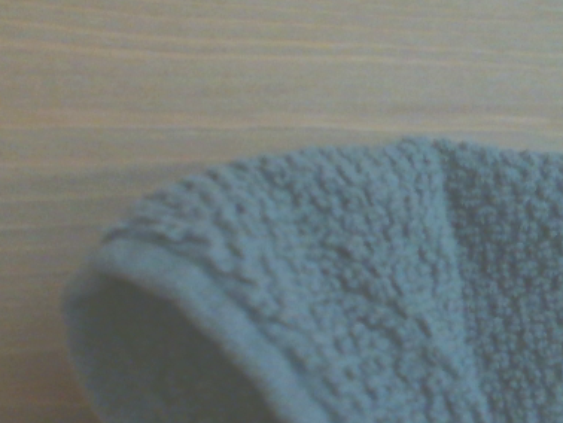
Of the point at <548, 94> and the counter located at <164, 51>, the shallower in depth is the counter located at <164, 51>.
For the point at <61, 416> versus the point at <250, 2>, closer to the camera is the point at <61, 416>.
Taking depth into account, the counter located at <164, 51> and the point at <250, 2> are 2.5 centimeters apart.
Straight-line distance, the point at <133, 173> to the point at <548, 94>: 11.5 centimeters.
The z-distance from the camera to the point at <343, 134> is 20.2 centimeters.
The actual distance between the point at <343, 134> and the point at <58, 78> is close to 6.4 centimeters.
